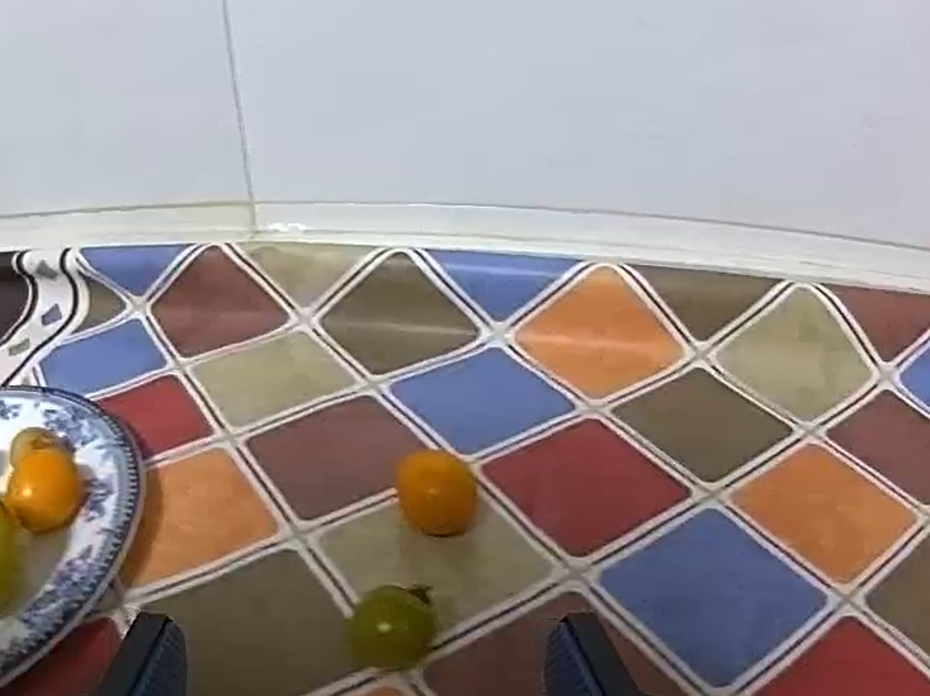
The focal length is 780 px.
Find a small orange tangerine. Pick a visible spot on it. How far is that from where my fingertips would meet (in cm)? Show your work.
Where the fingertips would meet: pixel (372, 632), depth ~ 12.9 cm
Small orange tangerine: pixel (438, 491), depth ~ 29.3 cm
Ahead = object depth - fingertip depth = 29.3 - 12.9 = 16.4 cm
Right of the fingertips ~ 2.6 cm
Down from the fingertips ~ -0.8 cm
Straight-line distance = sqrt(ahead**2 + right**2 + down**2) = sqrt(16.4**2 + 2.6**2 + (-0.8)**2) = 16.6 cm
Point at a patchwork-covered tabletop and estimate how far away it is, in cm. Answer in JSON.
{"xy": [799, 510], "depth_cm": 29.6}
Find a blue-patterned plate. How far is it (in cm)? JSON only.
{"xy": [102, 548], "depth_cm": 29.4}
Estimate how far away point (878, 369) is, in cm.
35.8
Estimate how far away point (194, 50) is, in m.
0.396
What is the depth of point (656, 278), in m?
0.383
